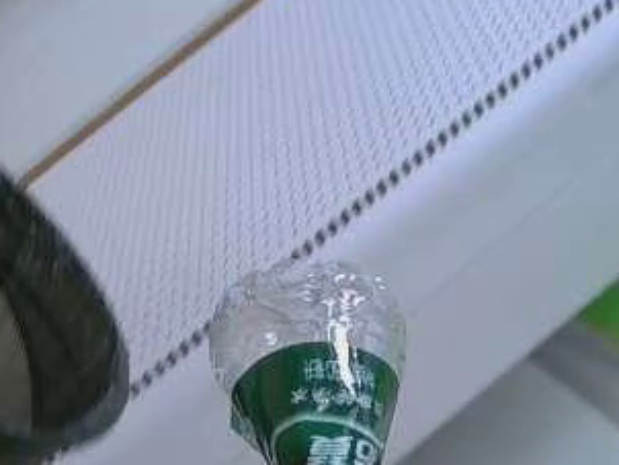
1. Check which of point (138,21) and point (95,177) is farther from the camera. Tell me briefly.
Depth comparison of point (138,21) and point (95,177): the farther is point (138,21).
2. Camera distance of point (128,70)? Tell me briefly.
From where the picture was taken, point (128,70) is about 117.3cm away.
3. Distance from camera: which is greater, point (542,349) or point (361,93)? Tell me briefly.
From the camera's viewpoint, the farther of point (542,349) and point (361,93) is point (542,349).
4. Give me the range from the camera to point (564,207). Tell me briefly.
Point (564,207) is at a depth of 79.2cm.
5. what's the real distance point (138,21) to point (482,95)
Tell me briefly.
Point (138,21) and point (482,95) sit about 73.7cm from each other.
